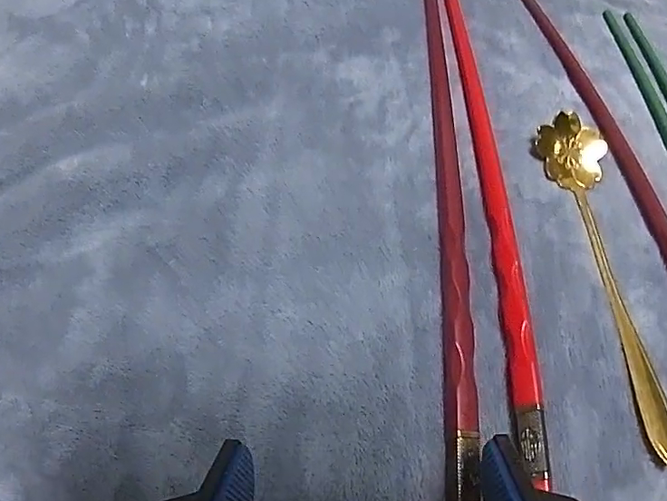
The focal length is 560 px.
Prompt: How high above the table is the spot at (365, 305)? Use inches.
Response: 0.0 inches

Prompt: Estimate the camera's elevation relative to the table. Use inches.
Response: 5.4 inches

